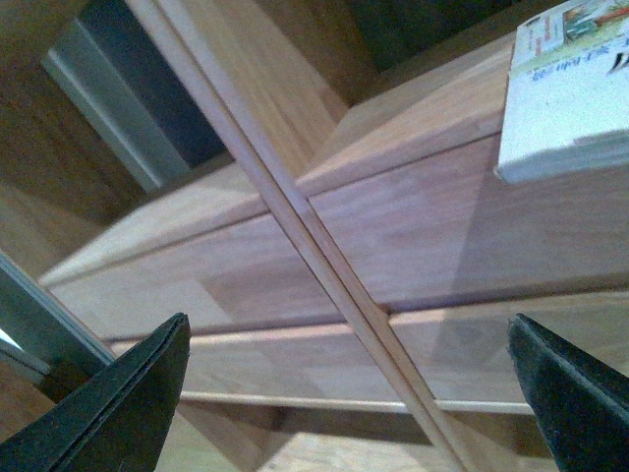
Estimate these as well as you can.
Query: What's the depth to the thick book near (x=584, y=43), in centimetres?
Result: about 21.8 cm
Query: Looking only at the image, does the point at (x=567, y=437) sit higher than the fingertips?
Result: no
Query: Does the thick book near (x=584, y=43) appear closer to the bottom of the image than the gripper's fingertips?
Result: no
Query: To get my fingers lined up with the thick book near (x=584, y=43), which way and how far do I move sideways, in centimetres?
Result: 14.3 cm right
